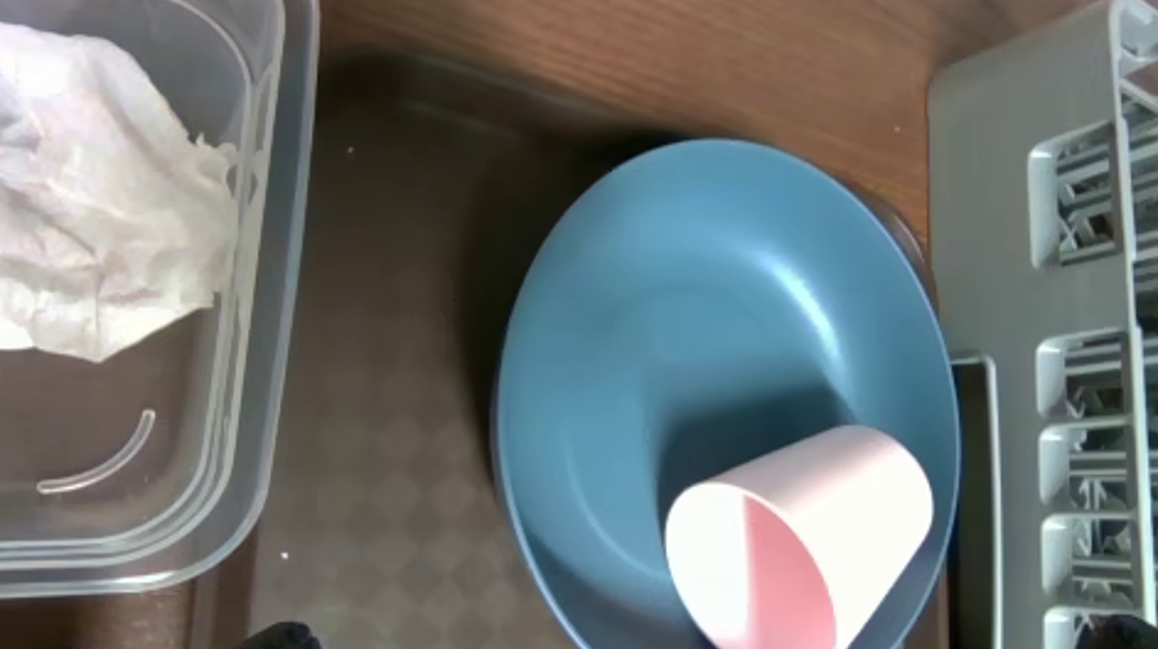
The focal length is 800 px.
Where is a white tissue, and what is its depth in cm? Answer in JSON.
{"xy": [70, 210], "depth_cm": 16.3}
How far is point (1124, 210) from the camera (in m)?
0.342
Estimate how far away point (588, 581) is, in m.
0.276
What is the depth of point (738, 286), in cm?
33.3
